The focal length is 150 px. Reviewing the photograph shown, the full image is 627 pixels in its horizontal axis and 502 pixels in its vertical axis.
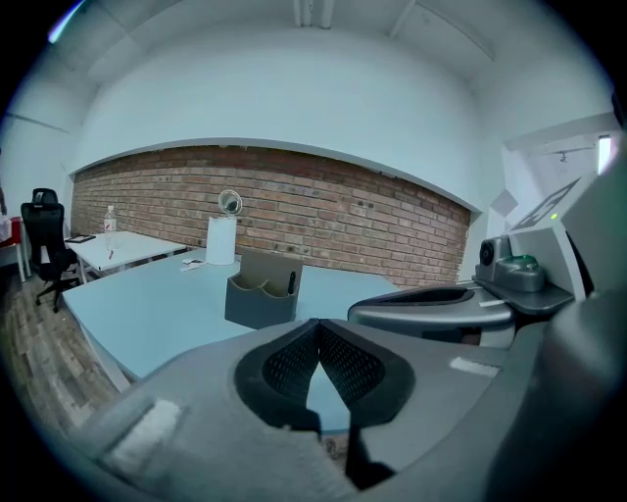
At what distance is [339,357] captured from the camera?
0.256 feet

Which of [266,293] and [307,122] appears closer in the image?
[266,293]

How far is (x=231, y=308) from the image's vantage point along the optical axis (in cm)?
29.3

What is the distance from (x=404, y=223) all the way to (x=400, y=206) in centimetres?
11.4

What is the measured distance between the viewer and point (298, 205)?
2.719ft

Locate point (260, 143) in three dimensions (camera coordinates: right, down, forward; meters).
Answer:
(-0.298, -0.578, 0.681)

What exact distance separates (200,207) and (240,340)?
102.9cm

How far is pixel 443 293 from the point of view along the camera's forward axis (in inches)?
3.54

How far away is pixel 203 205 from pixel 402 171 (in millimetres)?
1206

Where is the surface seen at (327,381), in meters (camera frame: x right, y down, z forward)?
(0.022, 0.221, 0.197)

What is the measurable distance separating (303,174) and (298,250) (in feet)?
1.477

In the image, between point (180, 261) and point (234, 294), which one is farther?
point (180, 261)

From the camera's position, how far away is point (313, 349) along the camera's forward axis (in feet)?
0.305

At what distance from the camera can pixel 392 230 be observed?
2.925 feet

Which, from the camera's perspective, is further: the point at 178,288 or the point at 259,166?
the point at 259,166

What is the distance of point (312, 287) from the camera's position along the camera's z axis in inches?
22.54

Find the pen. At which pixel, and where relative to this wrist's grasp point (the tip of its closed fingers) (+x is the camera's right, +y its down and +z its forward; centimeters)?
(292, 282), offset (-5.2, 1.3, 17.5)

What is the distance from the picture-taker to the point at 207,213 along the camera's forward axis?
30.98 inches
